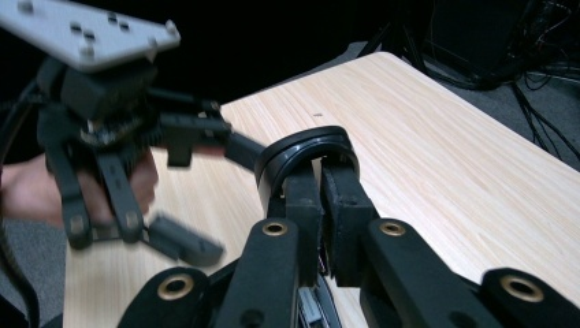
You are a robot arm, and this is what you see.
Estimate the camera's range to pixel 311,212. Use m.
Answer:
~0.079 m
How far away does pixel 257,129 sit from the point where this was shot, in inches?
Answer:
~18.5 in
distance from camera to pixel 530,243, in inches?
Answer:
~12.3 in
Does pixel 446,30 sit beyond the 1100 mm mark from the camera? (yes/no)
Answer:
Yes
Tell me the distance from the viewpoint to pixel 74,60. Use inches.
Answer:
~5.1 in
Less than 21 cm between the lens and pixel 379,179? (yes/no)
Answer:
No
